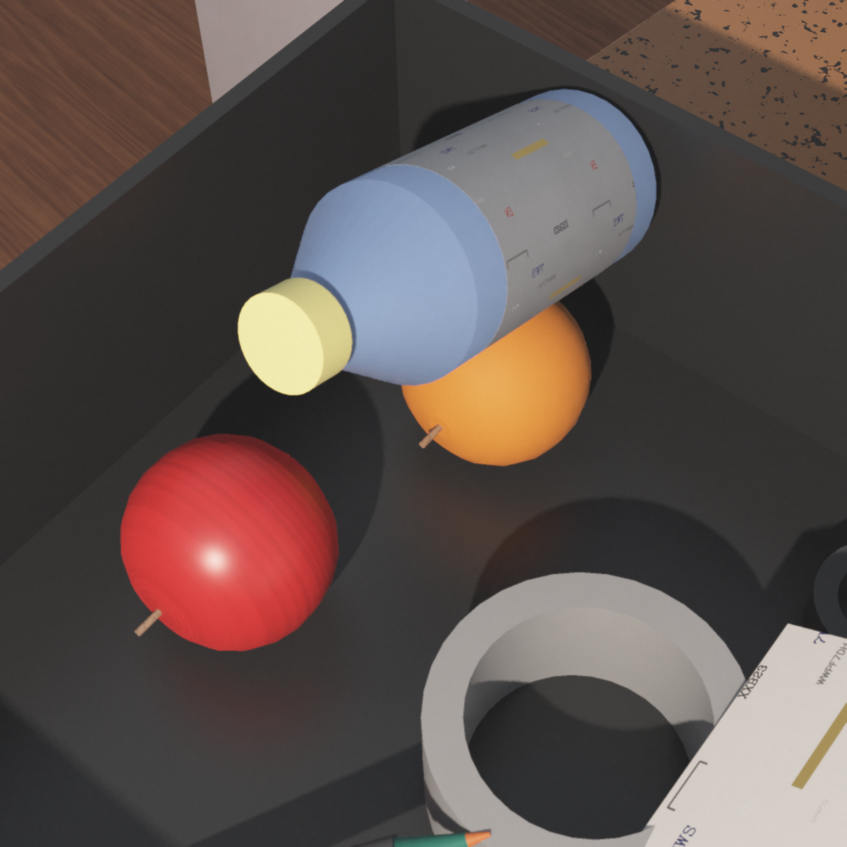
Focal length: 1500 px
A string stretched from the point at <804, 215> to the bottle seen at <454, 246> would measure 13.7 centimeters.
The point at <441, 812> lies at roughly 45.2 centimeters from the camera.
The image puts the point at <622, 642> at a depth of 48.8 centimeters.
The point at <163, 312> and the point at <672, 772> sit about 24.1 centimeters from each other.
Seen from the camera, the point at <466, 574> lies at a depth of 53.8 centimeters.
